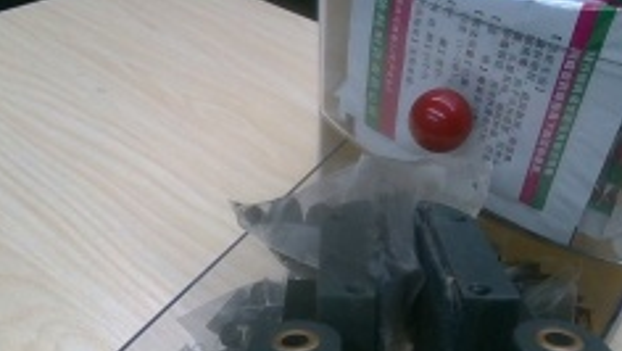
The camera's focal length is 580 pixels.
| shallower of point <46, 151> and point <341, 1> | point <341, 1> |
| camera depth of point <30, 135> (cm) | 38.7 |
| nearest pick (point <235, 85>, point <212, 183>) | point <212, 183> |
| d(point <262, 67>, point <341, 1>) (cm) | 28.8 |
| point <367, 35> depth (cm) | 17.4 |
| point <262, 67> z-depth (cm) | 46.3 |
